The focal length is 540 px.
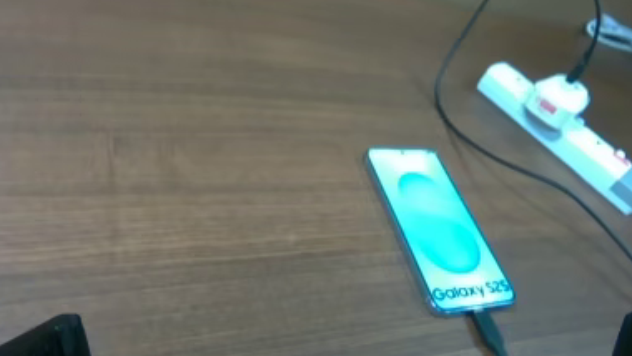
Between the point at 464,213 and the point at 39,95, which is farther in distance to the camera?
the point at 464,213

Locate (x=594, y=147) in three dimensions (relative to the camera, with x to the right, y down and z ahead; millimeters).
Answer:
(283, -31, 525)

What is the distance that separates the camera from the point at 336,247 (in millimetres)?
363

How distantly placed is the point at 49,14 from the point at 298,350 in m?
0.330

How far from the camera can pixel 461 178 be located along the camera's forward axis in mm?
459

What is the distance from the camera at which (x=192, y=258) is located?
32.2 cm

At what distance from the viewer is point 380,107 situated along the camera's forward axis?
0.494 m

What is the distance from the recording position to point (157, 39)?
1.504ft

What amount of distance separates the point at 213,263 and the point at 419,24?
0.446m

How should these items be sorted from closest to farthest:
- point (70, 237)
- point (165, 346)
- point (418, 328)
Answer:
1. point (165, 346)
2. point (70, 237)
3. point (418, 328)

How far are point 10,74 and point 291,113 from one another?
20.1 cm

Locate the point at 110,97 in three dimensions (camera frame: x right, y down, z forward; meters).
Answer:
(-0.146, -0.058, 0.394)

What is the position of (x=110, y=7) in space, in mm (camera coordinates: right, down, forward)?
(-176, -147, 470)

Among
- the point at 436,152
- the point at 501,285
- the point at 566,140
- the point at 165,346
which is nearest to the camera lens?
the point at 165,346

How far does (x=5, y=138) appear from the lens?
0.339 metres

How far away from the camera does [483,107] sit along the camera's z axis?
55.8 centimetres

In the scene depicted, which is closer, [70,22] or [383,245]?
[383,245]

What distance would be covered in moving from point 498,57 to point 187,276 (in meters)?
0.505

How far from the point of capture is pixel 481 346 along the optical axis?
34.2 centimetres

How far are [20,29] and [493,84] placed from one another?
0.441 m

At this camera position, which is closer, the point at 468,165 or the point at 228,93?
the point at 228,93

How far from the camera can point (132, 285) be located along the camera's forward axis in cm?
29.9

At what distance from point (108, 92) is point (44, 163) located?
81 mm
